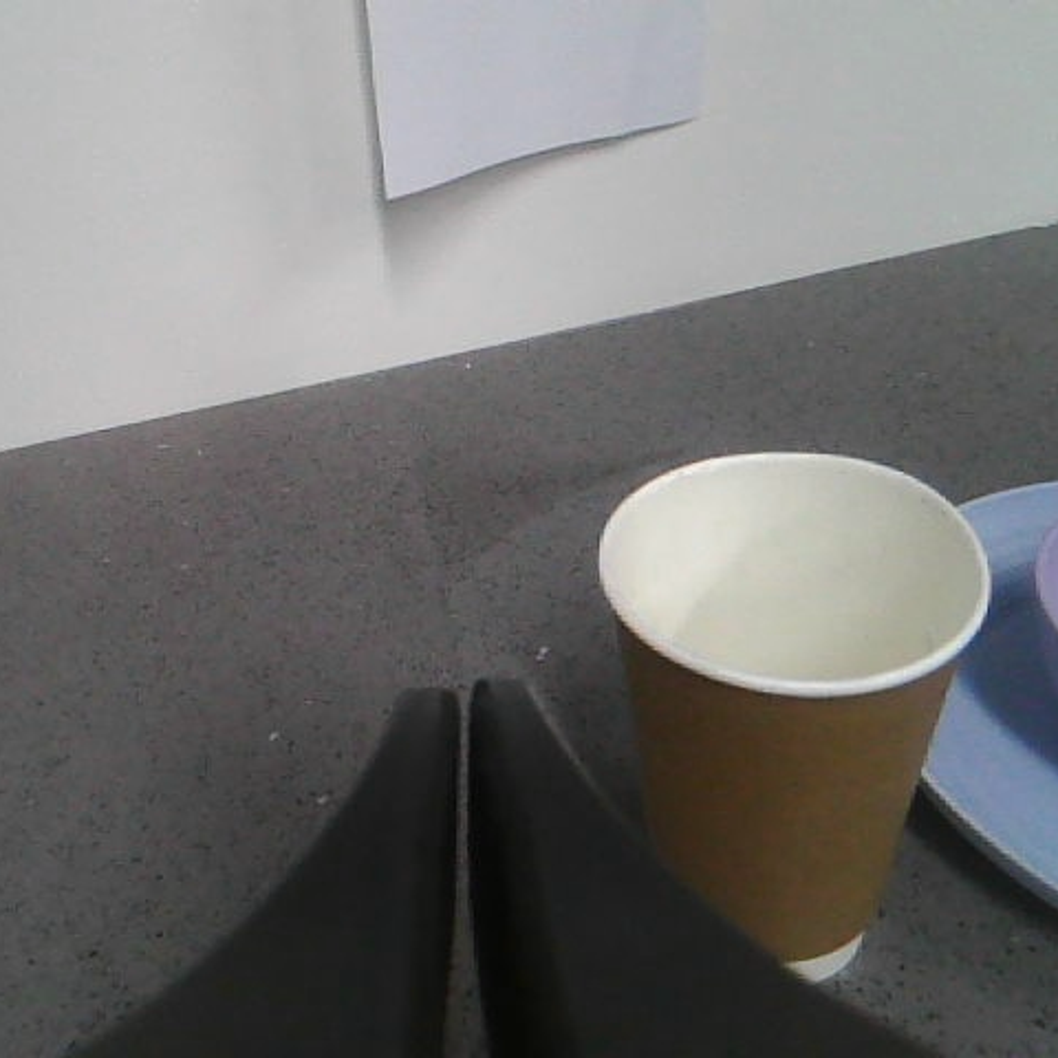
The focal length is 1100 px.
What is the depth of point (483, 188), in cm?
60.3
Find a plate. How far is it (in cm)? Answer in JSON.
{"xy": [1017, 776], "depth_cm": 33.2}
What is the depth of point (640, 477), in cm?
51.2
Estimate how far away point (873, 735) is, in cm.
24.0
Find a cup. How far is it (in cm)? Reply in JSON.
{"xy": [796, 594], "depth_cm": 30.8}
